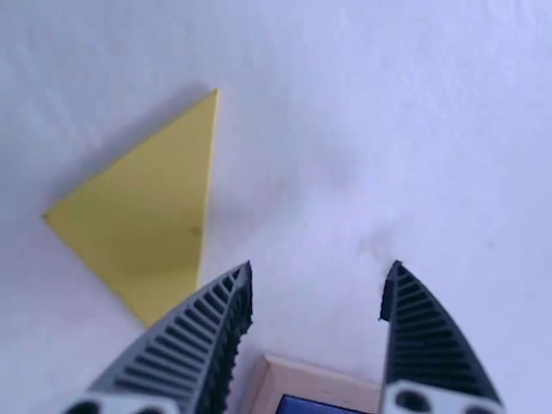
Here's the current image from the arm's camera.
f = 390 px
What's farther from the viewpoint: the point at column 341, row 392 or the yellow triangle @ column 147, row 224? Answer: the point at column 341, row 392
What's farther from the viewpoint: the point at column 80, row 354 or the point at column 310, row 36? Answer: the point at column 310, row 36
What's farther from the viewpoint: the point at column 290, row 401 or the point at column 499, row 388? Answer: the point at column 499, row 388
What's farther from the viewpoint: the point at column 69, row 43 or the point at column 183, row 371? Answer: the point at column 69, row 43
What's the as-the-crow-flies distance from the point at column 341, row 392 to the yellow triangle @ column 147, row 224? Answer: about 10.4 centimetres
